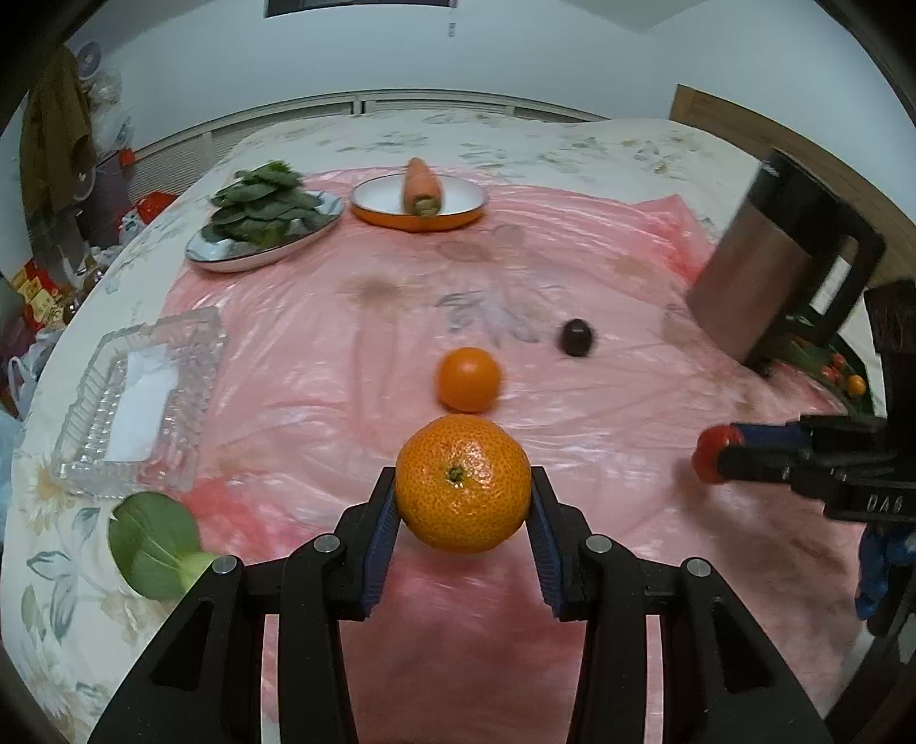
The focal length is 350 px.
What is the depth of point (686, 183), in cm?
69.5
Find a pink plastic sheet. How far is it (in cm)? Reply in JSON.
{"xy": [321, 367], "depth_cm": 21.1}
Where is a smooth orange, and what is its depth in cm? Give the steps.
Pixel: (468, 379)
Endpoints: (434, 377), (502, 383)
Apparent span = √((502 - 434)² + (383 - 377)²) = 68 px
Actual span ≈ 4.0 cm
Distance from the camera = focal length × actual span / apparent span = 350 × 4.0 / 68 = 20.6 cm
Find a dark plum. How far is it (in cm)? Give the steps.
Pixel: (576, 338)
Endpoints: (576, 318), (576, 356)
Apparent span = 356 - 318 = 38 px
Actual span ≈ 2.8 cm
Distance from the camera = focal length × actual span / apparent span = 350 × 2.8 / 38 = 25.8 cm
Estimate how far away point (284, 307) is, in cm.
24.2
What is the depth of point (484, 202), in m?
0.391
